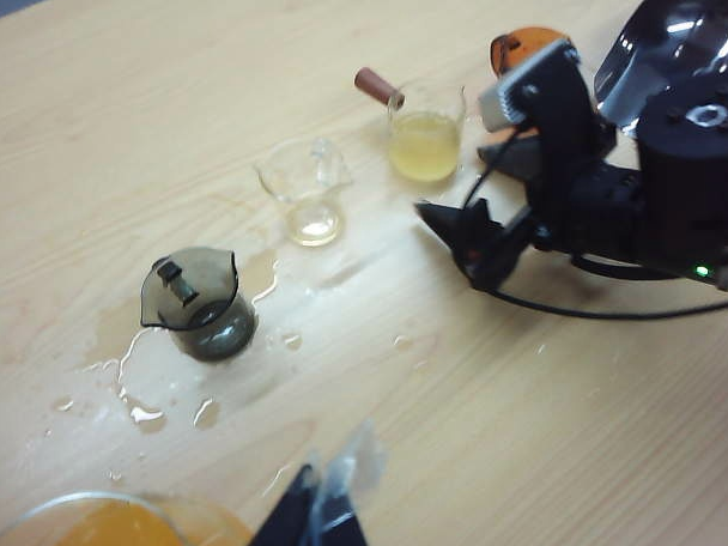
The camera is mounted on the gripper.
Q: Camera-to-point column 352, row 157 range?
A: 46.7 centimetres
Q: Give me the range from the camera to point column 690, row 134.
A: 23.4 centimetres
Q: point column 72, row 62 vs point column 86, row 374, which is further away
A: point column 72, row 62
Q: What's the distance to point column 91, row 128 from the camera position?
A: 50.0 centimetres
